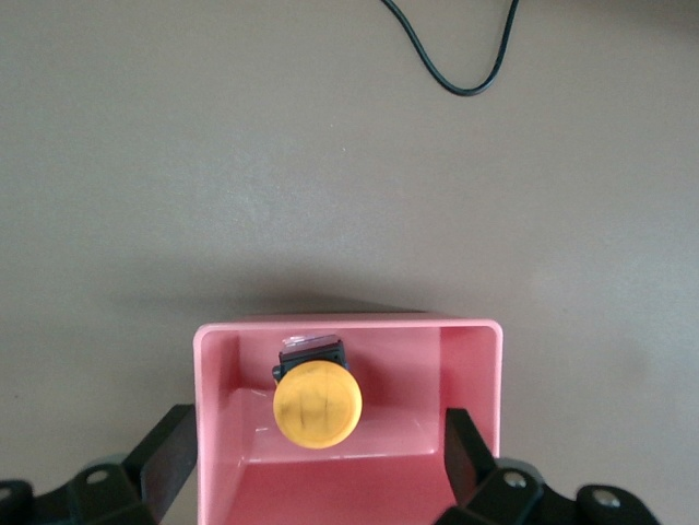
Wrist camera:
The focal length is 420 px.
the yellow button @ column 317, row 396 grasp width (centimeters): 3.8
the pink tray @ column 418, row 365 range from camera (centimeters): 27.0
